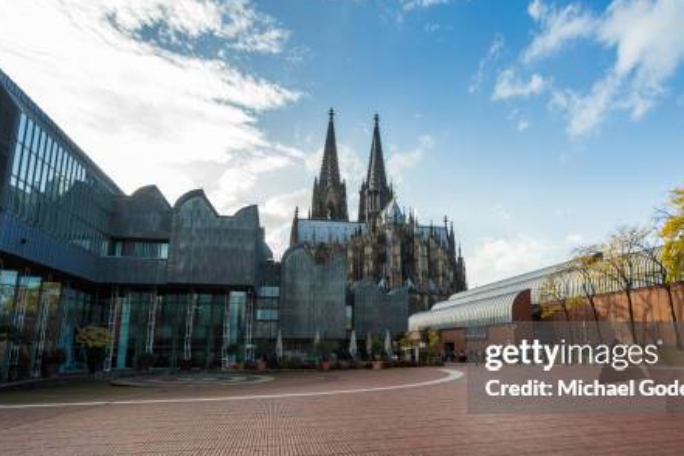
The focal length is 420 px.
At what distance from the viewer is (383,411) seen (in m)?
11.7

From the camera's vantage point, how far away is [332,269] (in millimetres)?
48391

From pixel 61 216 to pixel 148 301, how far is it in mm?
10429

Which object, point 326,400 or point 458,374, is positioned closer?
point 326,400

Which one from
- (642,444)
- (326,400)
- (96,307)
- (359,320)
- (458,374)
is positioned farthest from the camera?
(359,320)

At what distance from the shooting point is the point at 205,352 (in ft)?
122

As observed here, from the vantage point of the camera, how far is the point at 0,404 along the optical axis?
15.4 metres

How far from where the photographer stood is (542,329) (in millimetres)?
45359

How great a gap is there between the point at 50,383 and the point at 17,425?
49.2ft

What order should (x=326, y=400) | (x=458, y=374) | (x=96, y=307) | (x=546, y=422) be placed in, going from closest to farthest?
(x=546, y=422) → (x=326, y=400) → (x=458, y=374) → (x=96, y=307)

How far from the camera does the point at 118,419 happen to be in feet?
37.8

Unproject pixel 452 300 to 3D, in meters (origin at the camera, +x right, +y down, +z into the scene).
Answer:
(17.96, 11.78, 65.61)

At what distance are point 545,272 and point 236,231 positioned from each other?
36854 mm

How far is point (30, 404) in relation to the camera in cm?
1519

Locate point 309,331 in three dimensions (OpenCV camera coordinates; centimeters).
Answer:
(-346, 1165, 4656)

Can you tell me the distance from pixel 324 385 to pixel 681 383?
16021 mm

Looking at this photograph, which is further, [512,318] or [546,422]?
[512,318]

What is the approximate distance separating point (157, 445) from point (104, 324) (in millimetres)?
33062

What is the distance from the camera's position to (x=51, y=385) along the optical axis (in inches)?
899

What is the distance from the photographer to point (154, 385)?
850 inches

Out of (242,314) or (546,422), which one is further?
(242,314)

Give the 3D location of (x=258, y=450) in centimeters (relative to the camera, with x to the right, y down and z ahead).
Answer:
(-155, 421, 776)

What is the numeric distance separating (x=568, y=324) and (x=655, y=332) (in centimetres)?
1021
